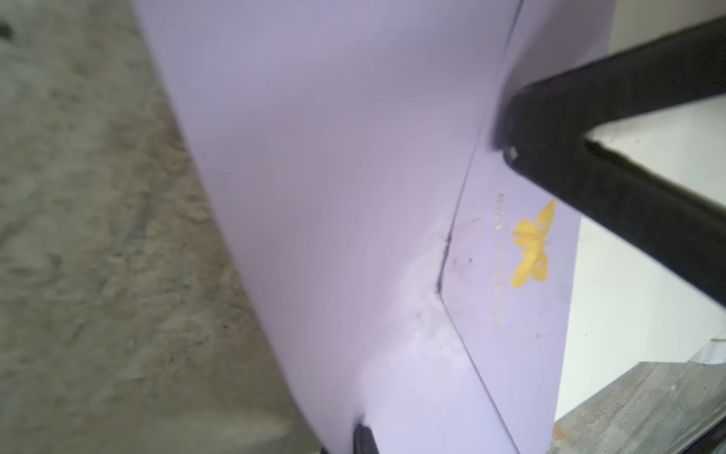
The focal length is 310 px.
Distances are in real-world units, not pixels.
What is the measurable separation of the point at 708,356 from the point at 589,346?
0.158m

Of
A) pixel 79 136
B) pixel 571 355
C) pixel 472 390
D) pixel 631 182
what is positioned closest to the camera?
pixel 79 136

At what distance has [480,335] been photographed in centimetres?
10.3

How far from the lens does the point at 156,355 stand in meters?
0.059

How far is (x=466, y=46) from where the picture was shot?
69 mm

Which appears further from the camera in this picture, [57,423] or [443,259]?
[443,259]

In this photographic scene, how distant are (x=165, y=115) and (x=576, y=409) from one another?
0.206m

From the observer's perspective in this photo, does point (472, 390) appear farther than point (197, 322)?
Yes

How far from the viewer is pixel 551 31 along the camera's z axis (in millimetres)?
79

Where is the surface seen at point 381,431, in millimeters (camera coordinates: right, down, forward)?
(6, 62, 98)

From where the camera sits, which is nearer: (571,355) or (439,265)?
(439,265)

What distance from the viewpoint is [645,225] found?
69 mm

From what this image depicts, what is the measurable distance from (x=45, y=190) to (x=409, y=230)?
0.068 meters

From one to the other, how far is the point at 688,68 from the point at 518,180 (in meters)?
0.035

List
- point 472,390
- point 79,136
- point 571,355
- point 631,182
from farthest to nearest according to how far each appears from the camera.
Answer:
point 571,355, point 472,390, point 631,182, point 79,136

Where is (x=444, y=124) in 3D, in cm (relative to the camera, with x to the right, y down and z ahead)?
(1.8, -2.1, 7.3)

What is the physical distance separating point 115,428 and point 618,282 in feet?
0.559

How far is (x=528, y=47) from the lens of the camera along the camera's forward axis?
0.255 feet

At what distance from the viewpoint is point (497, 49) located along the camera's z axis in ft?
0.242

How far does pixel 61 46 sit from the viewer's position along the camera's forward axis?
0.139 ft

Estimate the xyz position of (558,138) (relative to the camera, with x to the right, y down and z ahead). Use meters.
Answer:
(0.043, -0.018, 0.074)

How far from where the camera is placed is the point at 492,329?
10.5cm
